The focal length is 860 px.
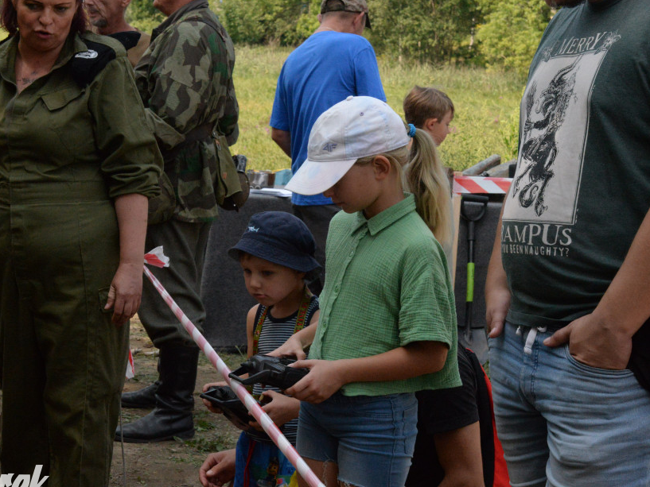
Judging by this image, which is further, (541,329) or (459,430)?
(459,430)

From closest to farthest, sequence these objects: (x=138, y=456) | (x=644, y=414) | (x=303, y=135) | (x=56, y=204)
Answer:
(x=644, y=414), (x=56, y=204), (x=138, y=456), (x=303, y=135)

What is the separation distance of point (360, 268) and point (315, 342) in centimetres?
25

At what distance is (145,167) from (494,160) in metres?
5.82

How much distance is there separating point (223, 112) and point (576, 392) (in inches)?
121

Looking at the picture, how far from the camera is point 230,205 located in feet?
15.1

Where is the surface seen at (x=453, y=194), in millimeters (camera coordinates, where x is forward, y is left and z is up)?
(6211, -927, 357)

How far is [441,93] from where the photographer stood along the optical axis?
605 centimetres

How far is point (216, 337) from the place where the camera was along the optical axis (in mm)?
6232

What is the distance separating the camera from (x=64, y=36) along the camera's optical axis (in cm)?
290

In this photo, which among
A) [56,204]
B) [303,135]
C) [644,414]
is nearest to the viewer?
[644,414]

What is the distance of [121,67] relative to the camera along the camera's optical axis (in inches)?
116

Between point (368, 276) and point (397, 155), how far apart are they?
35 cm

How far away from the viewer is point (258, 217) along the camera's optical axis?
3.13 m

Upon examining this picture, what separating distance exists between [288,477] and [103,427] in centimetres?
73

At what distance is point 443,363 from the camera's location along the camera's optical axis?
2196mm

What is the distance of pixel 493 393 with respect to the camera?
7.02ft

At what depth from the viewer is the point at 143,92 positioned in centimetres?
416

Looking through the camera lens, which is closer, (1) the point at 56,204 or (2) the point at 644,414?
(2) the point at 644,414

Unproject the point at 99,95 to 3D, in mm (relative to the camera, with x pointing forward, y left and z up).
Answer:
(2873, 752, 494)

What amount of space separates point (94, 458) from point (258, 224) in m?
1.00

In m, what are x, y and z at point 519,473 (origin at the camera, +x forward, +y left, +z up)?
(2.09, -0.48, -0.56)
